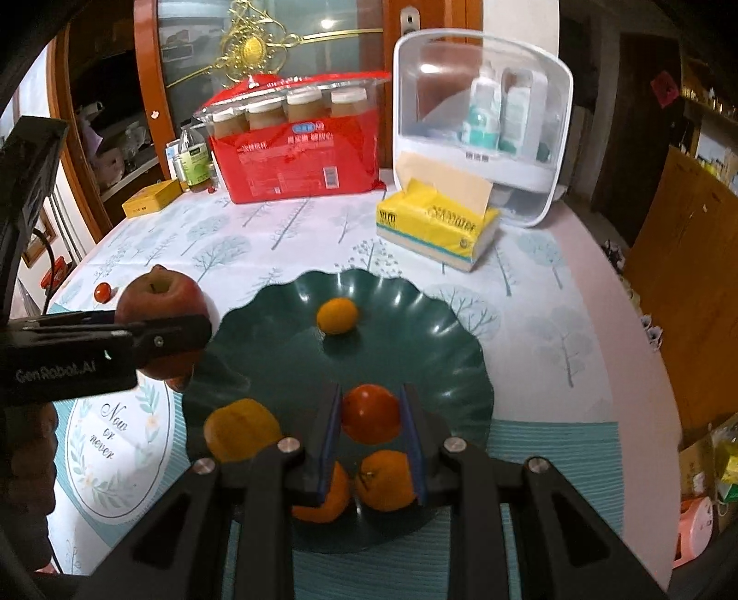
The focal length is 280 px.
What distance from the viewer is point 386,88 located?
366 millimetres

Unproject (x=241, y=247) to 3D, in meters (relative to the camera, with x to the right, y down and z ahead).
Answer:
(-0.183, -0.100, 0.364)

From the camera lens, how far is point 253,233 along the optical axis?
1.267 feet

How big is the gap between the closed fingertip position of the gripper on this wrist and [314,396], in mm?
94

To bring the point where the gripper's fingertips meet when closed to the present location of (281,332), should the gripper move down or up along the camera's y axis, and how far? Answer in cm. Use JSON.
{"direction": "up", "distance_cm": 2.3}

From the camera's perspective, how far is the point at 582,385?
0.671 ft

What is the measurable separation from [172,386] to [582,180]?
10.912ft

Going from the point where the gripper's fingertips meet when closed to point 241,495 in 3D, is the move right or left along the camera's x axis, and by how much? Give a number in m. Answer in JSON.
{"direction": "left", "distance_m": 0.037}

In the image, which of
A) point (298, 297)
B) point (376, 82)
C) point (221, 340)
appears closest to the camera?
point (221, 340)

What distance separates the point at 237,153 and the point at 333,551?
20.31 inches

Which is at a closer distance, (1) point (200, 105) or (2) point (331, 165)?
(2) point (331, 165)

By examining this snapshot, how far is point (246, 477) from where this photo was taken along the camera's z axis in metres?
0.07

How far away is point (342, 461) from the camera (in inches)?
6.87

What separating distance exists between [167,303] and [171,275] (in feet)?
0.09

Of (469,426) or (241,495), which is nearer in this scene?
(241,495)

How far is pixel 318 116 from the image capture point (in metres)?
0.34

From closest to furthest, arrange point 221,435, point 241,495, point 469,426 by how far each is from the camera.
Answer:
point 241,495 → point 221,435 → point 469,426

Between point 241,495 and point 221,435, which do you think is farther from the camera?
point 221,435

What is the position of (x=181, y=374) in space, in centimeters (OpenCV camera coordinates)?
(-10.8, 3.2, 13.3)

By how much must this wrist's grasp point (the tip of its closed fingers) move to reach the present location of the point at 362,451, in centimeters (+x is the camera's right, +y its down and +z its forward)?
(-0.6, 5.5, 5.0)

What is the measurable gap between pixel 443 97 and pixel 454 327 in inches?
16.14

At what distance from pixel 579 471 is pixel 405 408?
18.6 cm

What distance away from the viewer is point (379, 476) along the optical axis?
139 mm

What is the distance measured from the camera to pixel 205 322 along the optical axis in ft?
0.42

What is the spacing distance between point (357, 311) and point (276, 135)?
0.33 meters

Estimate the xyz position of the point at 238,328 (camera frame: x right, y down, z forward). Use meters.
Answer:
(-0.121, 0.010, 0.241)

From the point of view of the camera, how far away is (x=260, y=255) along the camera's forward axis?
13.73 inches
